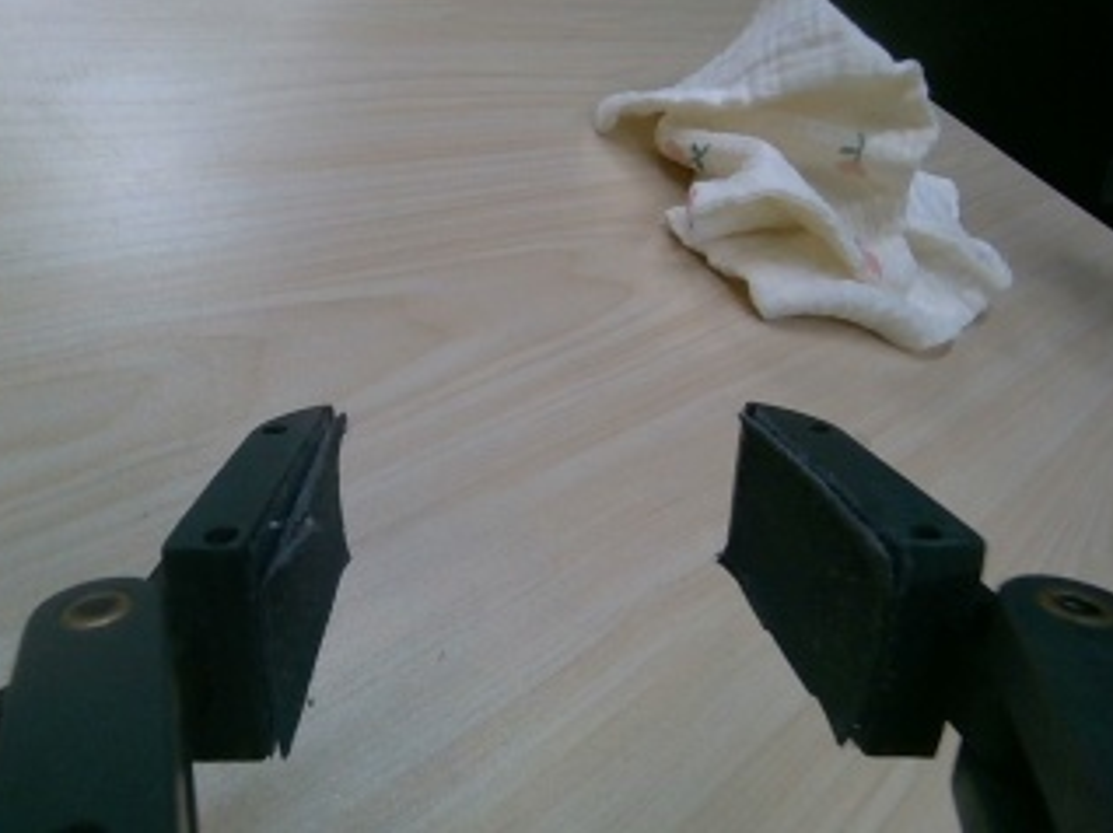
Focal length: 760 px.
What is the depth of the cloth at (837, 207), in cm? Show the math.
Real size ≈ 15.3 cm
Endpoints: (725, 49), (936, 345)
Size in the image = √((936 - 725)² + (345 - 49)²) = 364 px
Distance from the camera = focal length · real size / size in the image = 760 · 15.3 / 364 = 31.9 cm
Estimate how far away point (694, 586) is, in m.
0.197
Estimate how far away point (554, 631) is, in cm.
17.6
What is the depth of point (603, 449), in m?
0.217
